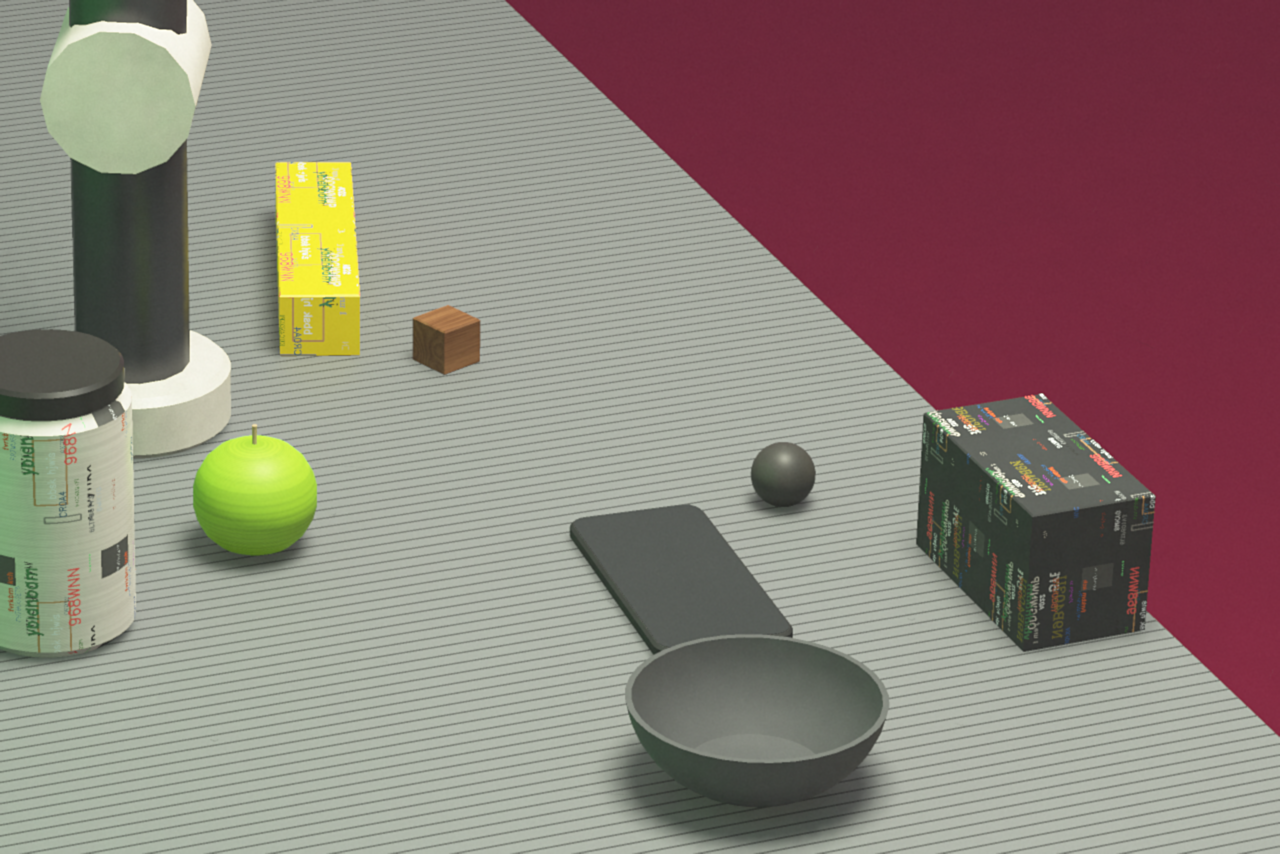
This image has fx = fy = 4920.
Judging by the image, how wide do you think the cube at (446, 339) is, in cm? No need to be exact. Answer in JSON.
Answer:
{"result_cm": 4}
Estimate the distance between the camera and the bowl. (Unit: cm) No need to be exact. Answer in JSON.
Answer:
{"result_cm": 233}
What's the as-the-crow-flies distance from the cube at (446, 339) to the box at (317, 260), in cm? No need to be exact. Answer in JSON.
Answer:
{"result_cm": 10}
